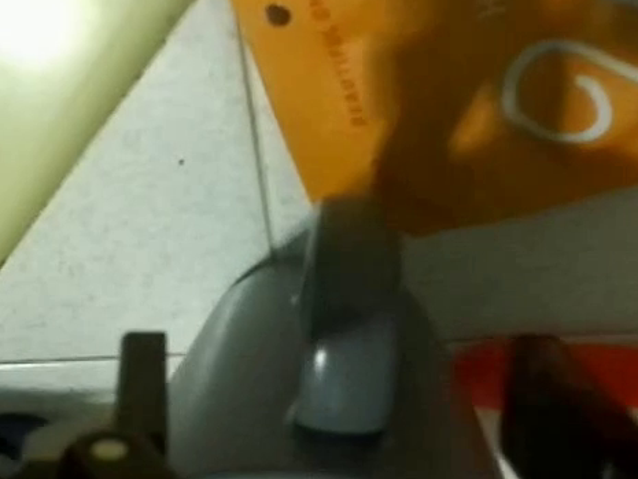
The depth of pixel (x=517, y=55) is 22.1 cm.
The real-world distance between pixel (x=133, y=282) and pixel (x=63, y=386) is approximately 4.5 cm.
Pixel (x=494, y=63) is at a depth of 22.3 cm.
